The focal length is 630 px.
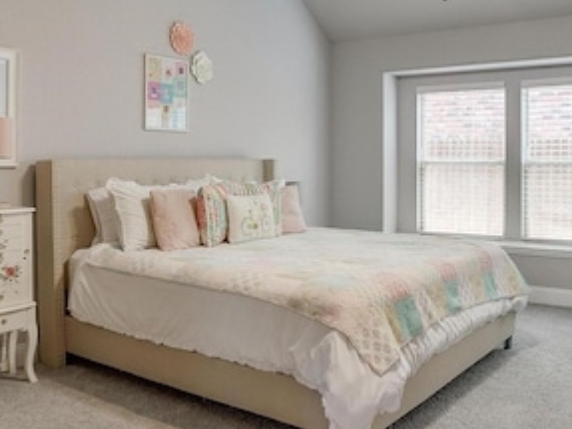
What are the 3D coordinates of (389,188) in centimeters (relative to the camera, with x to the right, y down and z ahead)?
(104, -27, 631)

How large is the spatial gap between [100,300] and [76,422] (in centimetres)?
72

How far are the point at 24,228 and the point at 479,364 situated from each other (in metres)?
2.71

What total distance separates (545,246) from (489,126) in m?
1.21

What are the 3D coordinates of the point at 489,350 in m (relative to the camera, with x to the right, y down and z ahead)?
(1.20, 0.79, 3.76)

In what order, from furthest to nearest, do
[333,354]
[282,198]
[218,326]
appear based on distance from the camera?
[282,198] > [218,326] > [333,354]

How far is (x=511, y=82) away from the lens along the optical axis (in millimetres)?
5684

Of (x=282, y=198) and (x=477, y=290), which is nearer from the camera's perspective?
(x=477, y=290)

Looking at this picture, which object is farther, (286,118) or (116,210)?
(286,118)

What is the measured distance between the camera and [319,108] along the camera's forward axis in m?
6.24

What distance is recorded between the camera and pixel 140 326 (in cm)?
333

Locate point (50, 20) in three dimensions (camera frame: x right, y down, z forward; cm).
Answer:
(-144, -119, 381)

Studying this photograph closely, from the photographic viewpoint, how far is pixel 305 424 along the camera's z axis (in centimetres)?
269

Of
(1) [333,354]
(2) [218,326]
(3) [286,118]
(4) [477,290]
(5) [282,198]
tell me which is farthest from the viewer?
(3) [286,118]

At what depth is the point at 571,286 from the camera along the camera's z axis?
5302mm

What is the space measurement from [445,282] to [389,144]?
10.7 ft

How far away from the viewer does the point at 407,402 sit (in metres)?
2.89

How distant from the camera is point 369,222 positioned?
629 cm

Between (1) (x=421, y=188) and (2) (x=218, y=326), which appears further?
(1) (x=421, y=188)

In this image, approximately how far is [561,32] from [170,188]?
11.4 feet

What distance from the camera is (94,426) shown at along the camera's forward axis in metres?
2.99

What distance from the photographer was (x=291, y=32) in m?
5.77

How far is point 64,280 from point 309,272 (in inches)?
65.0
